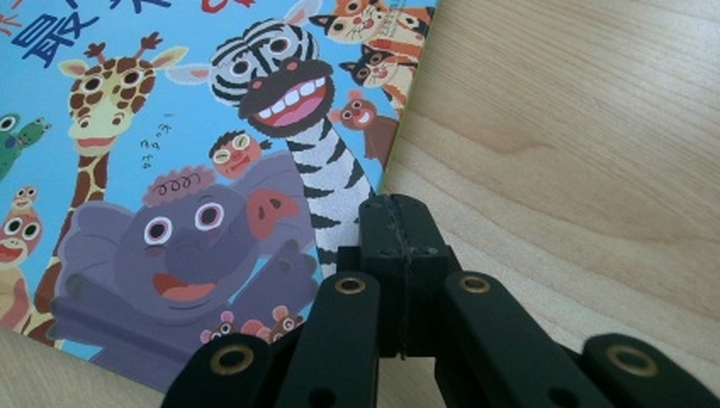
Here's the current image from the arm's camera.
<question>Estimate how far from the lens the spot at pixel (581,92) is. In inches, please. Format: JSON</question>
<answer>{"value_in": 5.3}</answer>
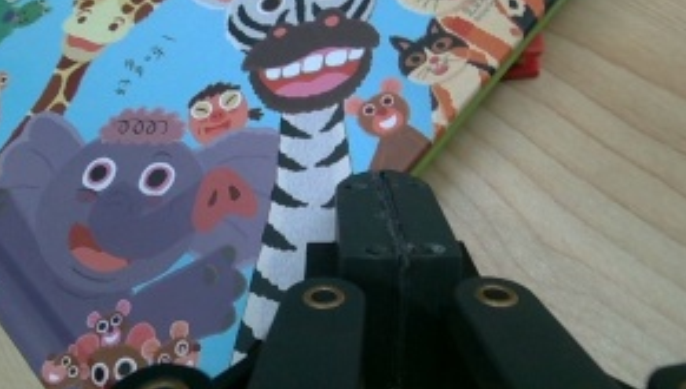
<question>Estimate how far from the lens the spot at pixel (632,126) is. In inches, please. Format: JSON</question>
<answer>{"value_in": 5.0}</answer>
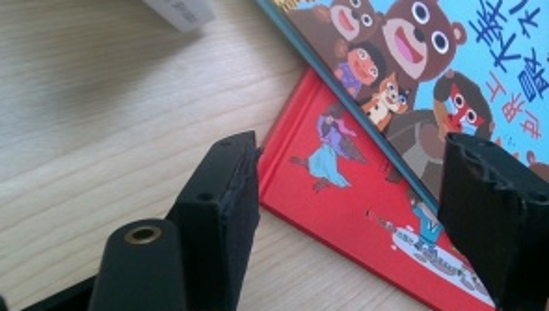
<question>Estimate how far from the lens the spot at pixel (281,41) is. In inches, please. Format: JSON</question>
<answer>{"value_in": 7.6}</answer>
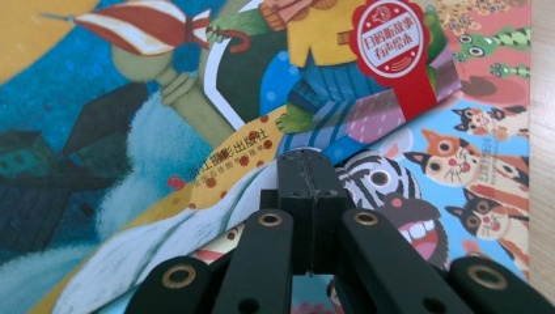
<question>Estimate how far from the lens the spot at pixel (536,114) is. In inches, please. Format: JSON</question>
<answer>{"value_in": 5.6}</answer>
